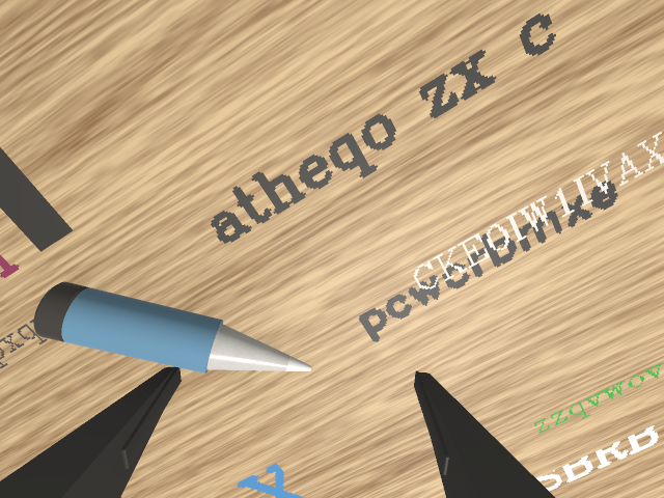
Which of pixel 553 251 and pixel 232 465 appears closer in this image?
pixel 553 251

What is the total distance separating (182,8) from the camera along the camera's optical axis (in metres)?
0.10

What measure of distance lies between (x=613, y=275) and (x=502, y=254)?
4.5 cm

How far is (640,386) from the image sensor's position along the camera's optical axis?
0.15 meters

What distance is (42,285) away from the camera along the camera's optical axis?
0.416 feet

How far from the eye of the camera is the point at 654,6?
108 millimetres

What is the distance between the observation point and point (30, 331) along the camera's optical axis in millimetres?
132

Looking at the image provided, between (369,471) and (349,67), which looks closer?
(349,67)

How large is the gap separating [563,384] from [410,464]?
0.07 meters

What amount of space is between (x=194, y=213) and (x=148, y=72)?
44mm

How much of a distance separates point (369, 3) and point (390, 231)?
0.226 feet

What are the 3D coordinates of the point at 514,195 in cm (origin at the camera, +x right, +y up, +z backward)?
(6.2, 1.8, -12.4)

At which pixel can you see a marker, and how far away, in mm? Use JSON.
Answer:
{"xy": [153, 332], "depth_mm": 115}

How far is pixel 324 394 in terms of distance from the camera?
5.76 inches

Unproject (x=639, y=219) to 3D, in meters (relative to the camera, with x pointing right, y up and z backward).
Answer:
(0.109, 0.011, -0.128)

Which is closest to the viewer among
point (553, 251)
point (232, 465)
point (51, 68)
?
point (51, 68)

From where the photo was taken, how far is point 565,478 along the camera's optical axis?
16.7cm

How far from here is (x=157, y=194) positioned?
11.9 cm
